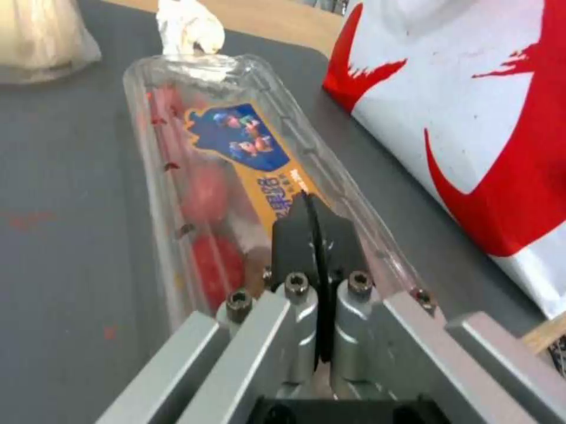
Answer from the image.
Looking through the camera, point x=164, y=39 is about 25.2 centimeters away.
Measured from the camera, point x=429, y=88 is 22.8 centimeters away.
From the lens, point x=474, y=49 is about 19.3 centimeters away.
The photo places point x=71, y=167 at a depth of 16.3 centimeters.
